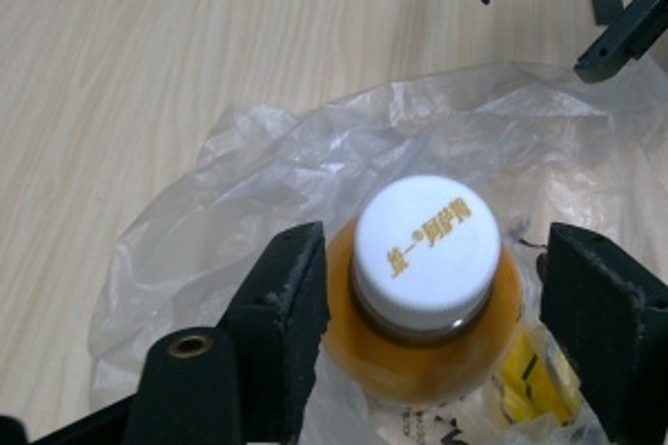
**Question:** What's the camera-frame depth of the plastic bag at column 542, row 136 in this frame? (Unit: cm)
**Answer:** 27.0 centimetres

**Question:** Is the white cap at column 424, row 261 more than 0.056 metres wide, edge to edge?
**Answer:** no

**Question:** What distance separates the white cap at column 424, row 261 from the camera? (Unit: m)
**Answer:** 0.091 metres

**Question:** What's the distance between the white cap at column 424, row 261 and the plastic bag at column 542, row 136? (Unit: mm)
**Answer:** 203 millimetres

